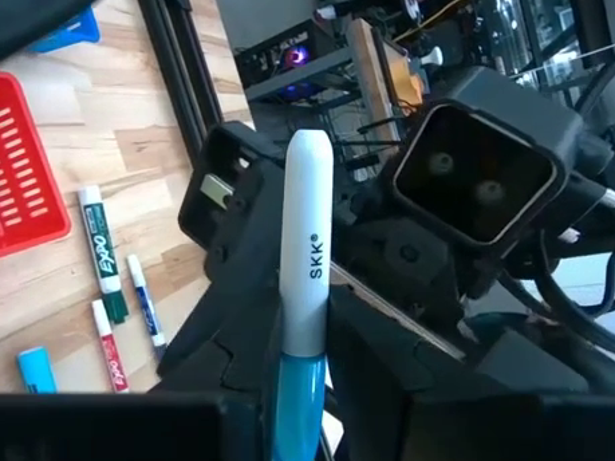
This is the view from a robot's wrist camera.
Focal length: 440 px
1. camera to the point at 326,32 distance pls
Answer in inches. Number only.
93.7
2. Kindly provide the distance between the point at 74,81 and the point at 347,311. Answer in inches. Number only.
15.8
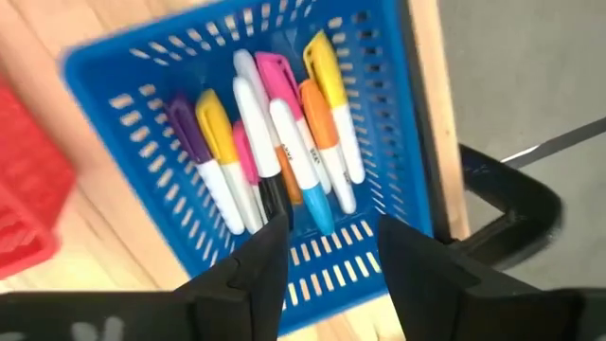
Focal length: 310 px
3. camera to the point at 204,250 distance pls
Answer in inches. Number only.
5.9
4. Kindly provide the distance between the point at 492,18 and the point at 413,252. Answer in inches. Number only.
50.8
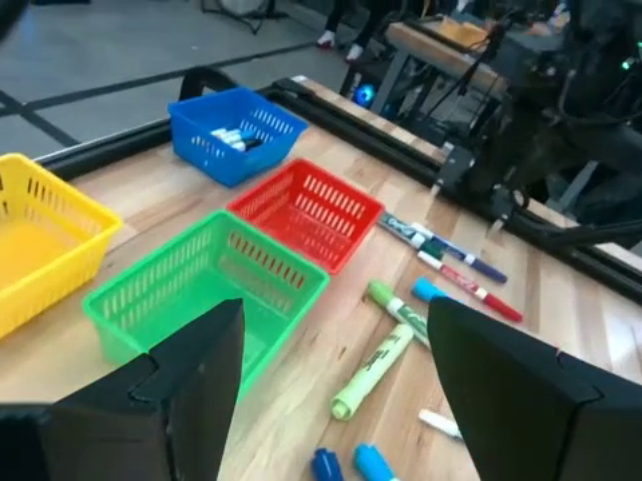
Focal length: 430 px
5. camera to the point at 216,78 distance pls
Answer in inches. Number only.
24.6
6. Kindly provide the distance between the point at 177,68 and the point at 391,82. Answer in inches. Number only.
64.2
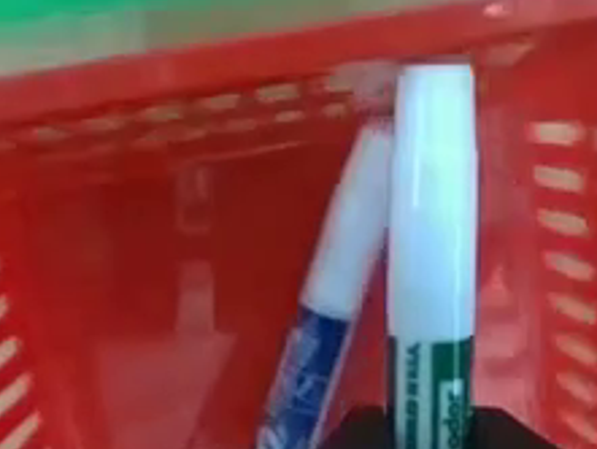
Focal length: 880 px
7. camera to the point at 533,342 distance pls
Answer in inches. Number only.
6.0
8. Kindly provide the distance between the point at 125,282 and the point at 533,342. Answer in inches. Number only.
2.8
